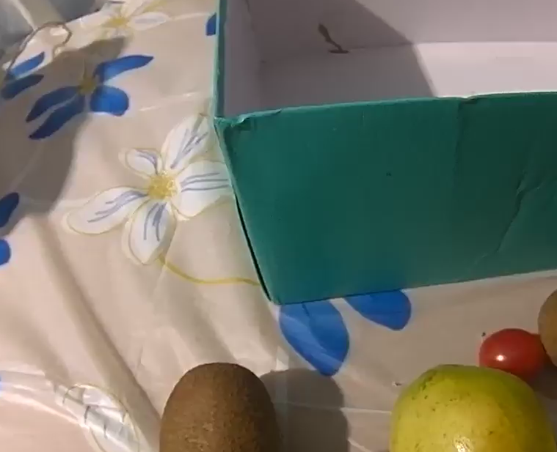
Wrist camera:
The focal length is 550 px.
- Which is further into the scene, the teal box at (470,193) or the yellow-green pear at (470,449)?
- The teal box
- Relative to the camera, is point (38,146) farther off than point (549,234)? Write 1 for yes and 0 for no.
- 1
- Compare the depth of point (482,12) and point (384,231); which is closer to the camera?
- Point (384,231)
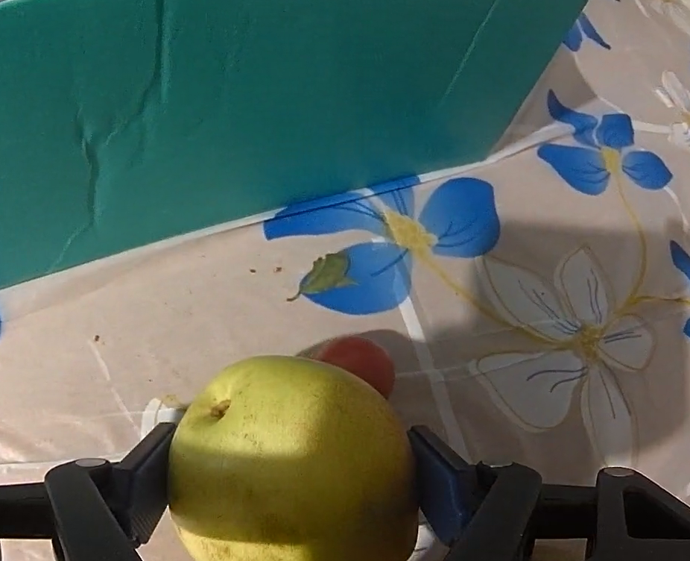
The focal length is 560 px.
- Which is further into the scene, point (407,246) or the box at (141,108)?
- Point (407,246)
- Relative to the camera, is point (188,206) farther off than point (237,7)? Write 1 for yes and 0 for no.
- 1
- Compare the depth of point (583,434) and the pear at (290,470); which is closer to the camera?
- The pear at (290,470)
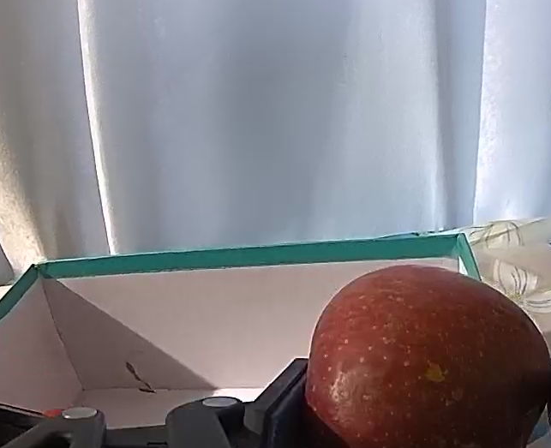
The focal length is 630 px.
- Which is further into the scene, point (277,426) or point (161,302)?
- Point (161,302)
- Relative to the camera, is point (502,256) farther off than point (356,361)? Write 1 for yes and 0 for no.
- 1
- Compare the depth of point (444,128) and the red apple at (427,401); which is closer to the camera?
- The red apple at (427,401)
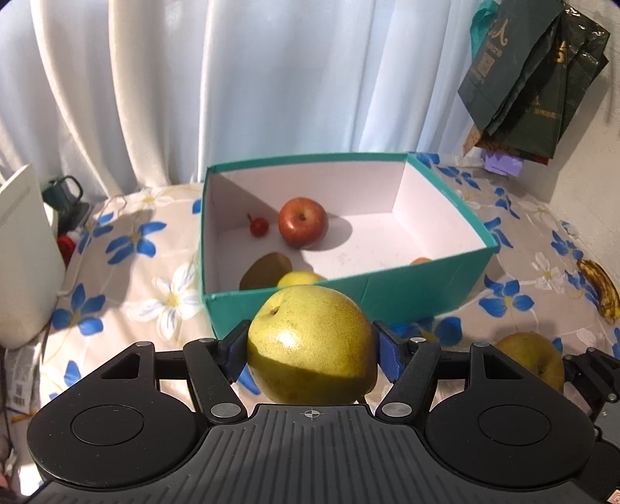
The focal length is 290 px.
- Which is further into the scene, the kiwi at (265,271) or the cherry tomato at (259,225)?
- The cherry tomato
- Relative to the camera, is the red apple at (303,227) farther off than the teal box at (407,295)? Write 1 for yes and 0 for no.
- 1
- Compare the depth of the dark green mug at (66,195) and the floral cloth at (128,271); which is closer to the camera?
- The floral cloth
